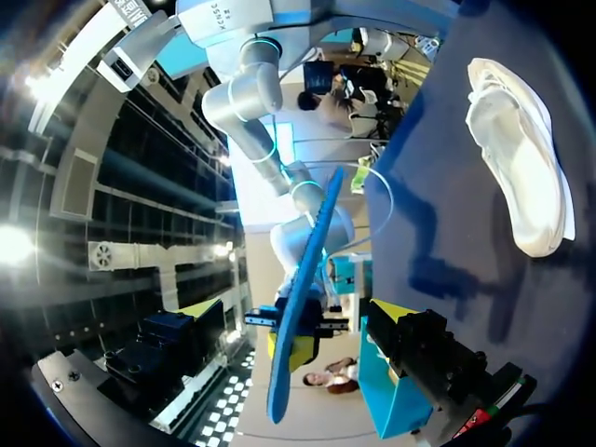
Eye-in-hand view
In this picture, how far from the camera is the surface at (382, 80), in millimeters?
1649 mm

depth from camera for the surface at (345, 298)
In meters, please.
1.825 m

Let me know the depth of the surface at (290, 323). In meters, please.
0.112 m

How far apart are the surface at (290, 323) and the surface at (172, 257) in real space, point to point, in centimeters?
511.5 cm

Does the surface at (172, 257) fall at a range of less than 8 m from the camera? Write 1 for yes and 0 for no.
1

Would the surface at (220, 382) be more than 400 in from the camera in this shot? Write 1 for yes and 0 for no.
0

